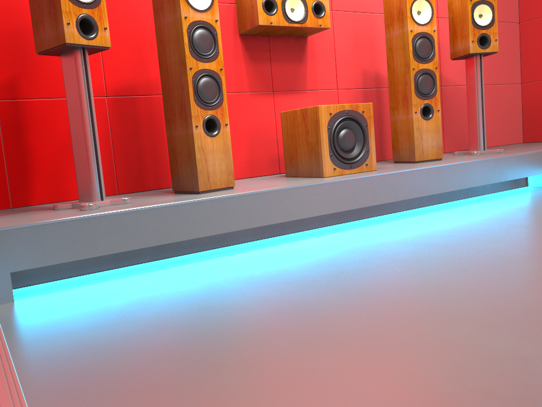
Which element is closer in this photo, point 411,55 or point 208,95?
point 208,95

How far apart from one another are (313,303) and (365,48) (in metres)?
2.50

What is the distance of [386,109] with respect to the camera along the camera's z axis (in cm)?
364

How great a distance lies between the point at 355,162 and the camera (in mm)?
2724

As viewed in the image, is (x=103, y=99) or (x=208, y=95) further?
(x=103, y=99)

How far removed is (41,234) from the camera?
5.80ft

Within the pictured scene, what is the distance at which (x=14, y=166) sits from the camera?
7.95ft

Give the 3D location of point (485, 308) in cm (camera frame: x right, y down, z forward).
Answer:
(53, 26, 129)

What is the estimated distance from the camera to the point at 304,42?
325cm

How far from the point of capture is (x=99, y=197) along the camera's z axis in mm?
2135

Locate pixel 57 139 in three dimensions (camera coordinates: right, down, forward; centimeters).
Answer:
(-103, -31, 252)

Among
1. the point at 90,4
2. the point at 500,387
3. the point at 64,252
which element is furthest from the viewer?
the point at 90,4

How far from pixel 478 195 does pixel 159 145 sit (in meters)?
1.99

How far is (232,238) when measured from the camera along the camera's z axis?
2384mm

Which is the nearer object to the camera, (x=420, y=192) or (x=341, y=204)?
(x=341, y=204)

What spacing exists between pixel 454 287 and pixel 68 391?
1034 millimetres

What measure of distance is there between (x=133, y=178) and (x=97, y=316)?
1.33 meters

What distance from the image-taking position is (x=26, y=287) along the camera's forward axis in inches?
75.8

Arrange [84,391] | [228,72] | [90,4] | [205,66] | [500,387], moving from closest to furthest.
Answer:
[500,387] < [84,391] < [90,4] < [205,66] < [228,72]

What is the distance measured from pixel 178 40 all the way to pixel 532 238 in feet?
5.44

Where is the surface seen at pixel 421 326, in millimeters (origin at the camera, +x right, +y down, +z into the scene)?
(351, 284, 1218)

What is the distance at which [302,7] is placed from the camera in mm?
2954

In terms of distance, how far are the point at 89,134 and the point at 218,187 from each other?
60cm
